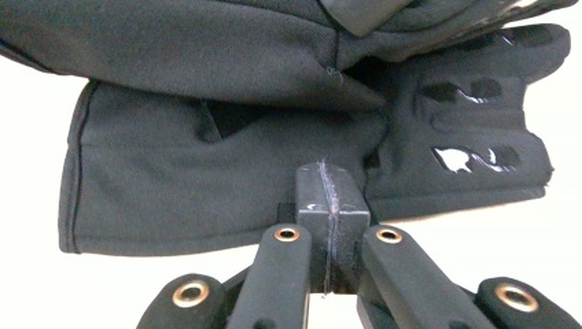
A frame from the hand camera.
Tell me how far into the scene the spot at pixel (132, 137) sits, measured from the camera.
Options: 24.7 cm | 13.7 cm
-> 13.7 cm
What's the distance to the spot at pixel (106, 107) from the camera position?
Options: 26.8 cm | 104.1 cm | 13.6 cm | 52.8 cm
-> 13.6 cm
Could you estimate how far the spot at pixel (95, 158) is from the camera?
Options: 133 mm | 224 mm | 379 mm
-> 133 mm
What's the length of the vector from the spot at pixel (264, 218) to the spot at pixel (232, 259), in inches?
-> 0.8 in
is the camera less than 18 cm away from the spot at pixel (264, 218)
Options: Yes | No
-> Yes
